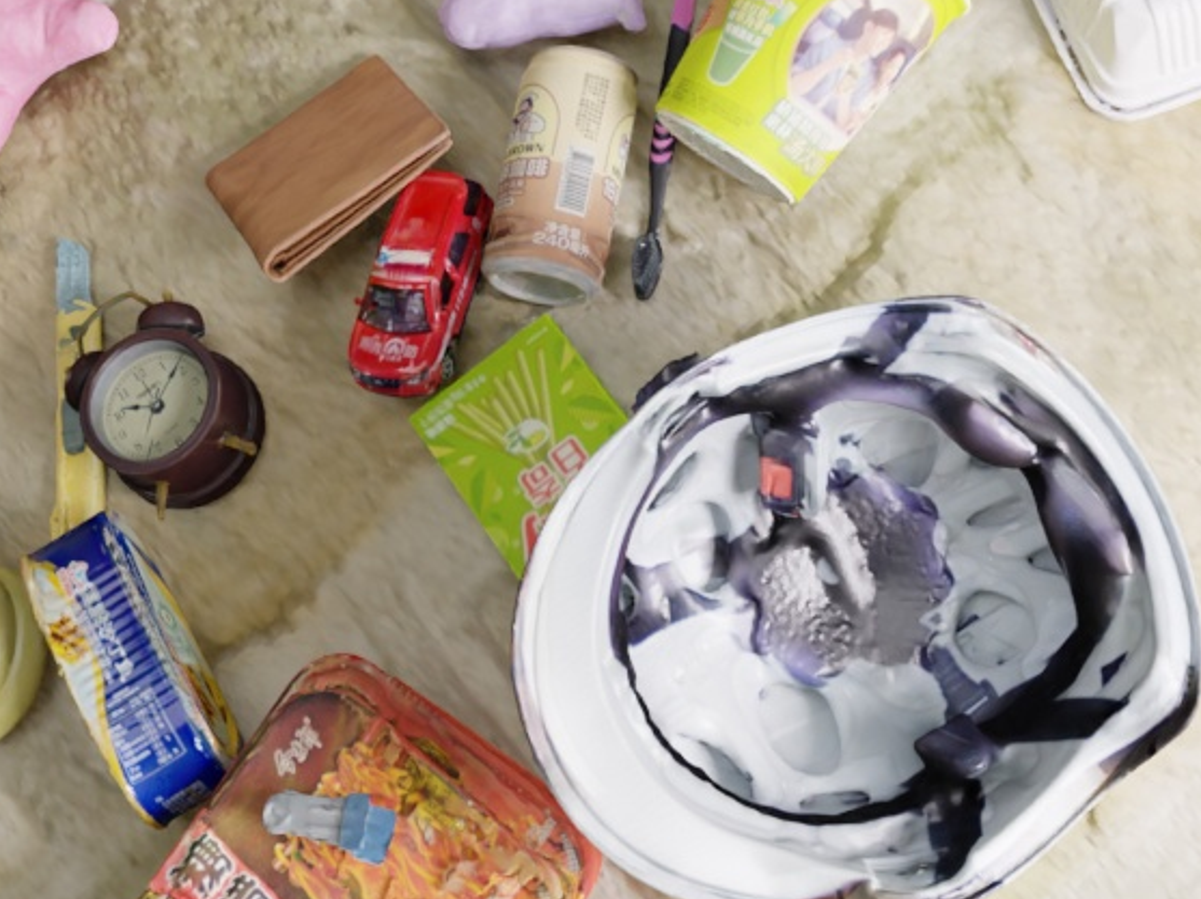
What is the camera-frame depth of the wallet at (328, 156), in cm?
100.0
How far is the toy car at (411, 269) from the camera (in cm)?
96.0
